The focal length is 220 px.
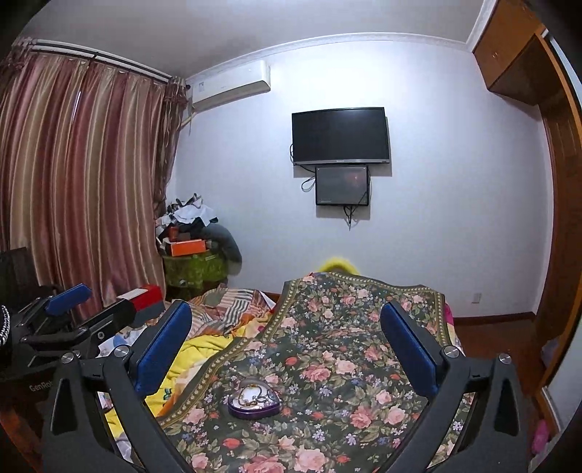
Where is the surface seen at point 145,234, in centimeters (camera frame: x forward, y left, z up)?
(171.1, 121.3, 5.5)

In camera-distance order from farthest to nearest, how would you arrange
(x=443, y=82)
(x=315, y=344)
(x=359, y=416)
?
(x=443, y=82) → (x=315, y=344) → (x=359, y=416)

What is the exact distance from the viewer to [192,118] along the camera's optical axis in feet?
6.75

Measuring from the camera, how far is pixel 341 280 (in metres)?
1.02

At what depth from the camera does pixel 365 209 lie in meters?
1.58

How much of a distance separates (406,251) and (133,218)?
7.372 ft

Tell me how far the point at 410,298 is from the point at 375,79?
65.28 inches

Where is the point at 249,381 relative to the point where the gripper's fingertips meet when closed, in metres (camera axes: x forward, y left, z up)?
(0.286, 0.074, -0.267)

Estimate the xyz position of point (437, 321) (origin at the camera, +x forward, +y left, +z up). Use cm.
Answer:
(73.4, -64.4, -33.8)

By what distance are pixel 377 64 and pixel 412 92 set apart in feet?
1.25

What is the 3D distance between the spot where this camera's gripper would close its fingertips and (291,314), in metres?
0.74

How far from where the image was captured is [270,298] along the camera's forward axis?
50.00 inches

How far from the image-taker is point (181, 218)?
5.677ft

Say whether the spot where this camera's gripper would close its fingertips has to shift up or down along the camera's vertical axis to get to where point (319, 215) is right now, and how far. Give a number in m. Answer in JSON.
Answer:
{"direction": "up", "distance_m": 0.228}

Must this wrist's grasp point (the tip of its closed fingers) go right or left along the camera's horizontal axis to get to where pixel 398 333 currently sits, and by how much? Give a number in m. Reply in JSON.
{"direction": "right", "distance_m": 0.057}

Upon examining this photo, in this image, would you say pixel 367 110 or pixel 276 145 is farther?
pixel 276 145

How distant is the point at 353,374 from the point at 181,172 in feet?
7.82

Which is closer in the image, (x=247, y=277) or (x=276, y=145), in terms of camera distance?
(x=276, y=145)

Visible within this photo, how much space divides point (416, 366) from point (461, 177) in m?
1.82

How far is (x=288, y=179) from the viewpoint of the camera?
5.803 ft

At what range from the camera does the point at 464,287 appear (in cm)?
134.8

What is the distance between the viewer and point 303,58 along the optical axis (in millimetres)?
1540

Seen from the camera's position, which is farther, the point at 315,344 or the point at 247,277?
the point at 247,277

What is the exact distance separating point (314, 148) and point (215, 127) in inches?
41.87

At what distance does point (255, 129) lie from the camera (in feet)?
5.94

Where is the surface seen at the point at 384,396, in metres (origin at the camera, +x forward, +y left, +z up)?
(0.353, -0.212, -0.327)

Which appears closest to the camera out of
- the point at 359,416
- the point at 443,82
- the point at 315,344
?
the point at 359,416
